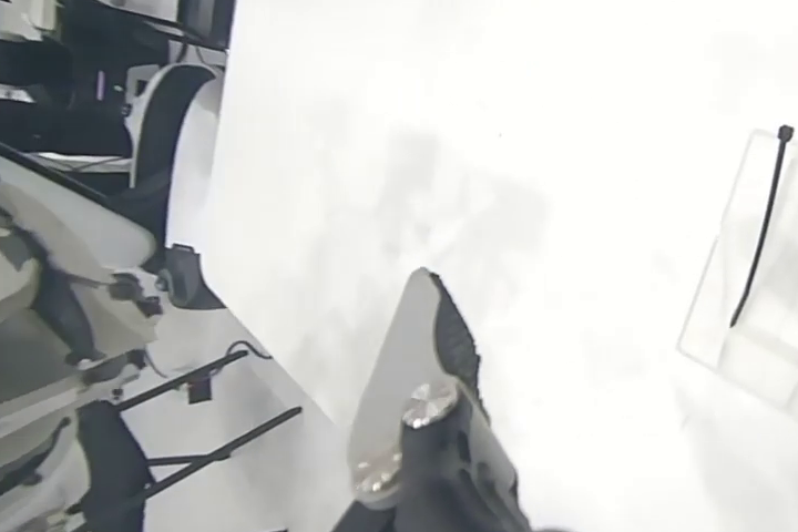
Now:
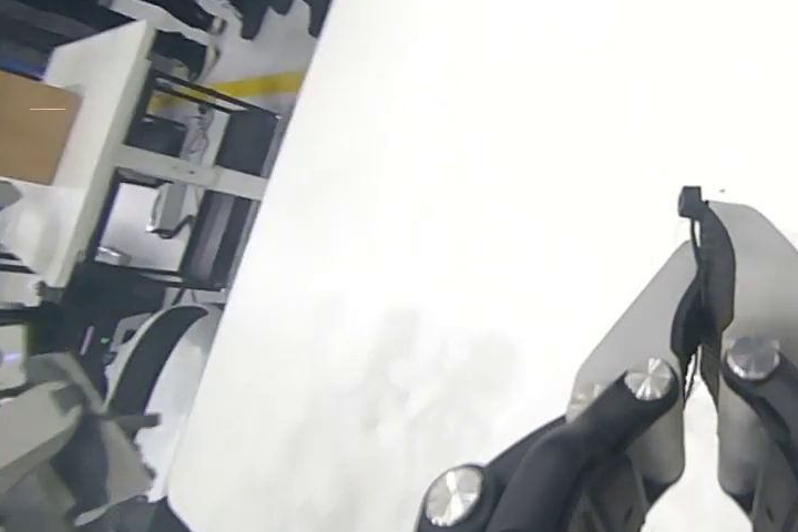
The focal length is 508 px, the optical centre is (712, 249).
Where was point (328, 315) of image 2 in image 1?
[334, 120]
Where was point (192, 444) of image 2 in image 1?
[213, 230]
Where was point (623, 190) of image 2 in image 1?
[695, 24]
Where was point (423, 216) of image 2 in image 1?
[435, 16]
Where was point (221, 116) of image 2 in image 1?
out of view
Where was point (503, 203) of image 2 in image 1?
[535, 15]
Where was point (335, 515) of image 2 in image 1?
[364, 329]
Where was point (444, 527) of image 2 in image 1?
on the gripper
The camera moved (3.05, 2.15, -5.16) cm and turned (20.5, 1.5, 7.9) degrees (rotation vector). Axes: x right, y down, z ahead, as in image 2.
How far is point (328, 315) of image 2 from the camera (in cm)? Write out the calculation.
In image 1: (334, 120)
Lens distortion: too large to triangulate
Depth ≈ 41.9 cm
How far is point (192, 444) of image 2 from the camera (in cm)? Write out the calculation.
In image 1: (213, 230)
Lens distortion: too large to triangulate
Depth ≈ 48.1 cm
